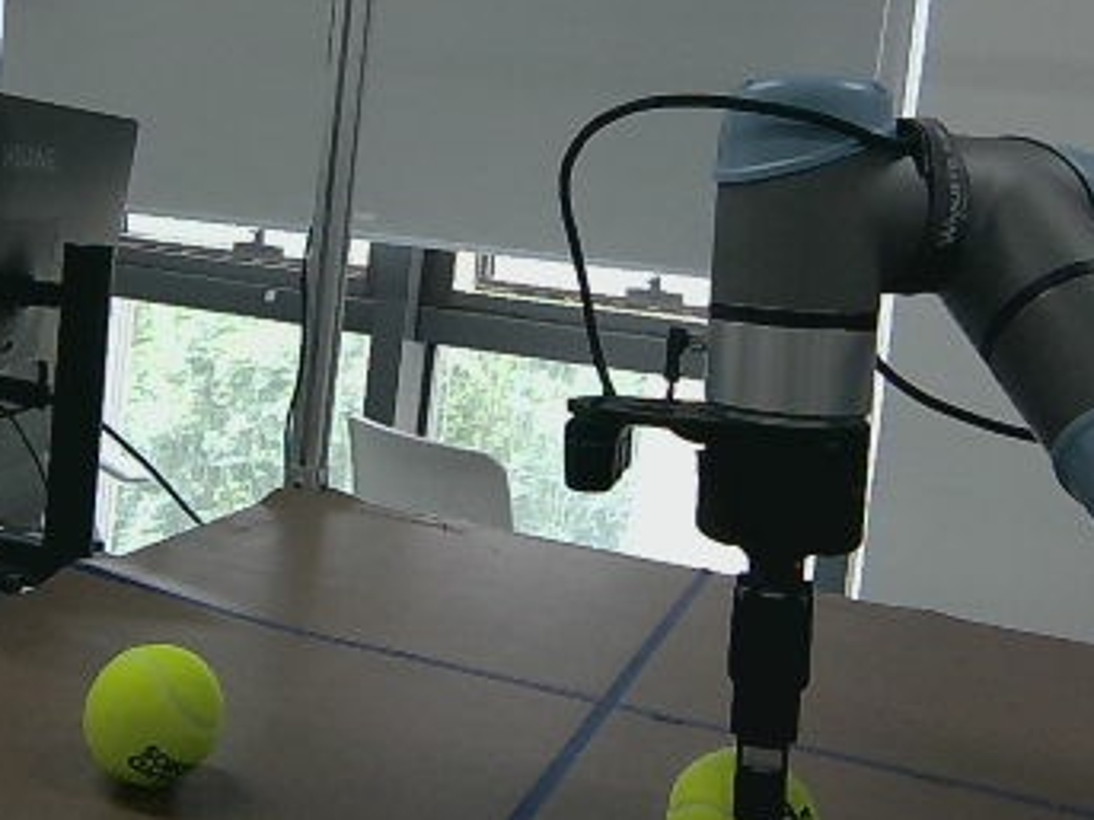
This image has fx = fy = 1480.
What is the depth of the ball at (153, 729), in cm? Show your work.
True size ≈ 6.6 cm
Endpoints: (153, 646), (153, 786)
Size in pixels = 786 − 646 = 140 px
Distance from the camera = focal length × true size ÷ size in pixels = 1480 × 6.6 ÷ 140 = 69.8 cm
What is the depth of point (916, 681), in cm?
104.4
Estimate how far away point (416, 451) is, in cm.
212.5
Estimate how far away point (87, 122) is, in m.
1.331
